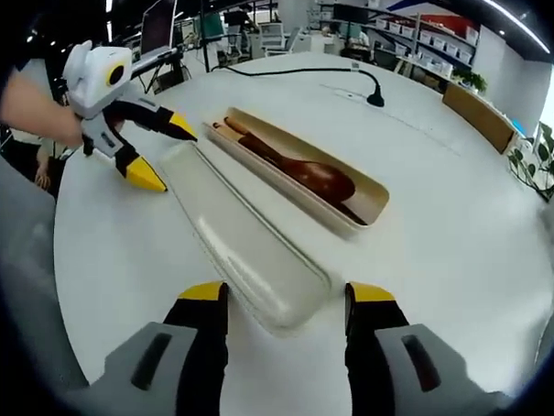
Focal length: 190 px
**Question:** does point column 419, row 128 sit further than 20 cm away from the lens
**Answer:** yep

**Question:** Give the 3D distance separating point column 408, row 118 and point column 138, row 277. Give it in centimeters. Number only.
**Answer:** 46.8

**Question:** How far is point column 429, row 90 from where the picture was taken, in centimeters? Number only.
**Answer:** 49.1

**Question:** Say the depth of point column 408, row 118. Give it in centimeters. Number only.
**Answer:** 28.4

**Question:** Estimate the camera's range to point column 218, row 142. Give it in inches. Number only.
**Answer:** 8.9

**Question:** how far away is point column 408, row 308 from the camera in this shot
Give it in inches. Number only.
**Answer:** 4.2

